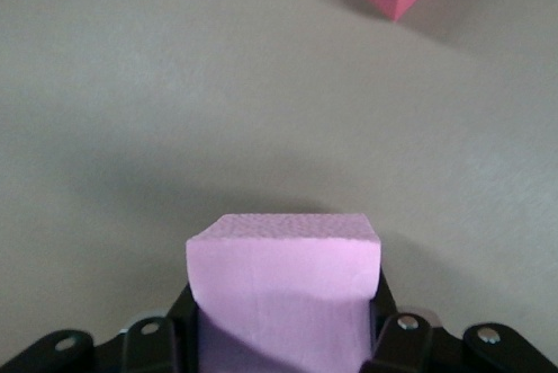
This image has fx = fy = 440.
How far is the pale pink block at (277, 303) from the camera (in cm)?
12.7
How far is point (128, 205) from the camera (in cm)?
23.4
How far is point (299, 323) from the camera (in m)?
0.124
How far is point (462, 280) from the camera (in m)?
0.212
